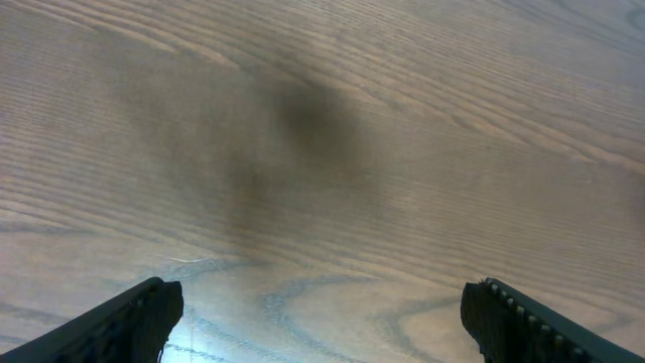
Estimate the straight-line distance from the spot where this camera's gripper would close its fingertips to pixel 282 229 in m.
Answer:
0.209

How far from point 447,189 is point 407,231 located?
0.068 m

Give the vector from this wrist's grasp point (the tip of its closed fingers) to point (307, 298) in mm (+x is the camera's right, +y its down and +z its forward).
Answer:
(-14, 70, 196)

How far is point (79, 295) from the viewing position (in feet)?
0.829

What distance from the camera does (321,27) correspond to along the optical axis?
1.195 feet

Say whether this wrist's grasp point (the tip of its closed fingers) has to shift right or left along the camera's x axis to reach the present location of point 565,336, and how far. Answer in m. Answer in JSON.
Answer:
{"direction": "right", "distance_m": 0.049}

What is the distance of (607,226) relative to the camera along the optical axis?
38.9cm

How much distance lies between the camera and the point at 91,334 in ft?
0.216

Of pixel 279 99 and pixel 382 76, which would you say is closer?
pixel 279 99

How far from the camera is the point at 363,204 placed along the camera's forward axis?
32.5 cm

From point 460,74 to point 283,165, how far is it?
0.245 metres

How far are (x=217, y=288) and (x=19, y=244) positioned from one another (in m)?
0.154

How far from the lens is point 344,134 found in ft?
1.110

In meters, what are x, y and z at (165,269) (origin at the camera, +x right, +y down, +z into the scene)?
(-0.133, 0.073, 0.271)

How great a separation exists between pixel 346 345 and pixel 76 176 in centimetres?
27.3

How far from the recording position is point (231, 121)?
31.4 centimetres

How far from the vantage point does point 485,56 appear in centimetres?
41.0

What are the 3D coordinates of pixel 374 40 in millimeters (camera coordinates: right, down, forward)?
(57, -163, 376)

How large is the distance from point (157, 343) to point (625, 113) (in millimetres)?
594

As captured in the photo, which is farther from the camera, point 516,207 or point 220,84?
point 516,207

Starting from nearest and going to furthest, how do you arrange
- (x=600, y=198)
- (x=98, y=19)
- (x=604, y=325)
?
(x=98, y=19)
(x=604, y=325)
(x=600, y=198)

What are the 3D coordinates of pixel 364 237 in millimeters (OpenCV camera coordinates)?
(38, 53, 317)

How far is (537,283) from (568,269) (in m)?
0.047

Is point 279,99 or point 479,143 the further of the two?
point 479,143

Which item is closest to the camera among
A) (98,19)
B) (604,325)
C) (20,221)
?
(20,221)

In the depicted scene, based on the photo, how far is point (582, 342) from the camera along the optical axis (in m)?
0.061

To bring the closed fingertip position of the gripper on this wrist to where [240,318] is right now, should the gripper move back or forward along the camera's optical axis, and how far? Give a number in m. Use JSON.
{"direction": "forward", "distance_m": 0.180}
